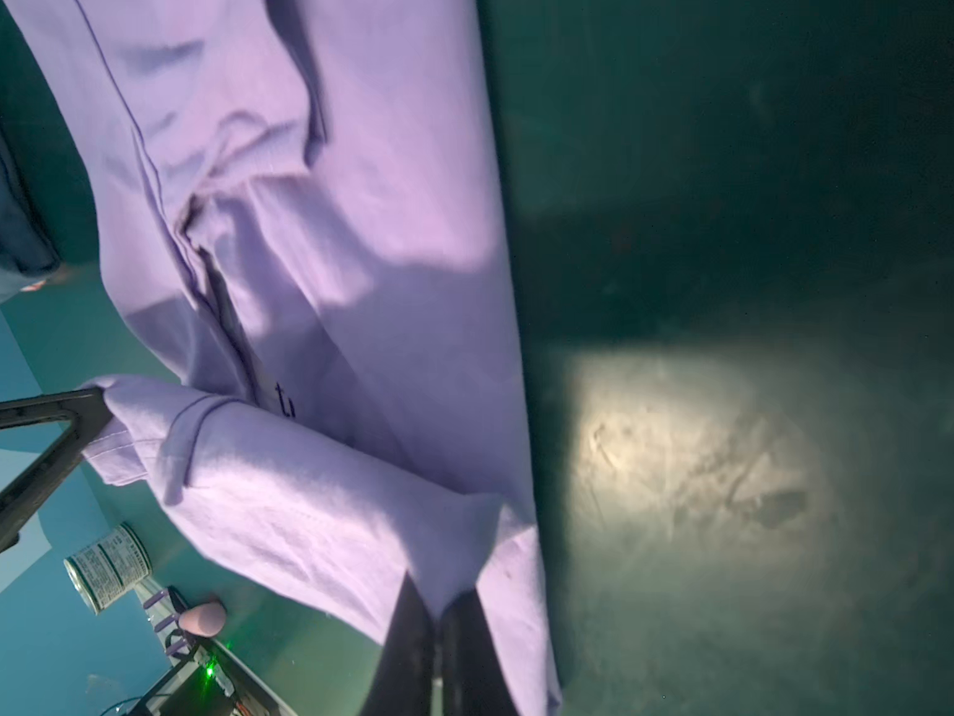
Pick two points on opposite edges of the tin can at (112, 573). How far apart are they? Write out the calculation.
Real size: about 6.6 cm
Endpoints: (94, 543), (124, 592)
Size in pixels = sqrt((124 - 94)^2 + (592 - 543)^2) = 57 px
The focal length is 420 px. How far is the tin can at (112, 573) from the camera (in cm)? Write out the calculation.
Depth = focal length * real size / size in pixels = 420 * 6.6 / 57 = 48.6 cm
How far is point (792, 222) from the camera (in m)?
0.077
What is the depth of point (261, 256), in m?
0.148
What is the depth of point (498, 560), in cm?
13.7
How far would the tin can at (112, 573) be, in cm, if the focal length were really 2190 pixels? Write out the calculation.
Depth = focal length * real size / size in pixels = 2190 * 6.6 / 57 = 253.6 cm
